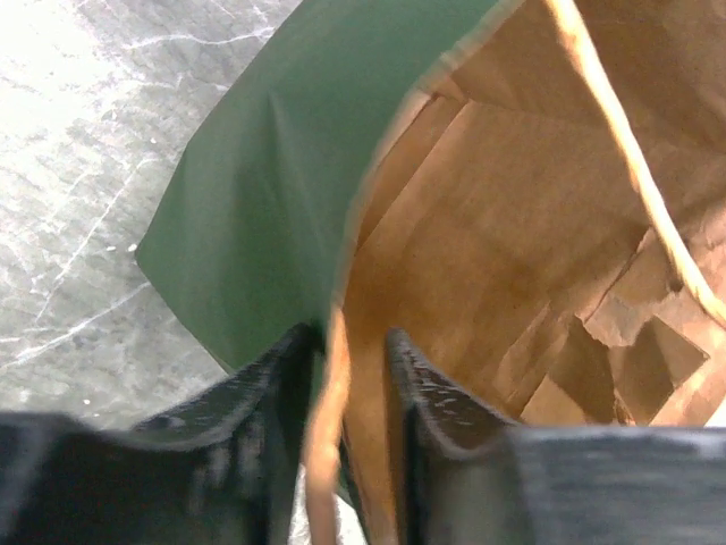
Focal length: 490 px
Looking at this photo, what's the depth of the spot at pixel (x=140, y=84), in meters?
That's 0.316 m.
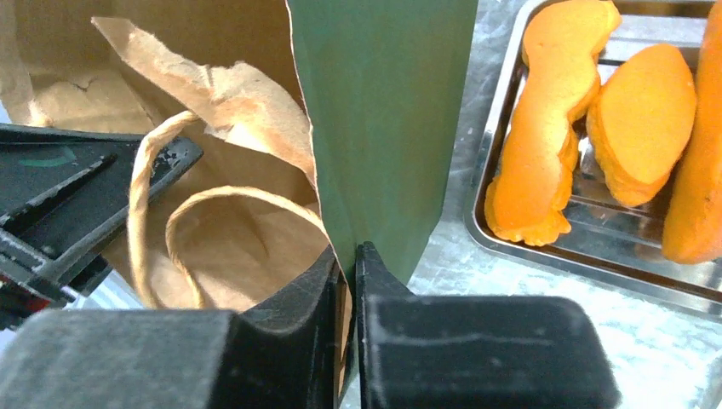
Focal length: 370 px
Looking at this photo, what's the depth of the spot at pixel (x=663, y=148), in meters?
That's 0.261 m.
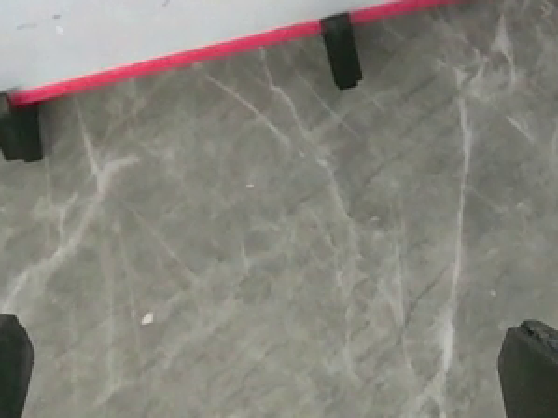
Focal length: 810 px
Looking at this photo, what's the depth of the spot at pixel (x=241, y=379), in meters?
That's 0.343 m.
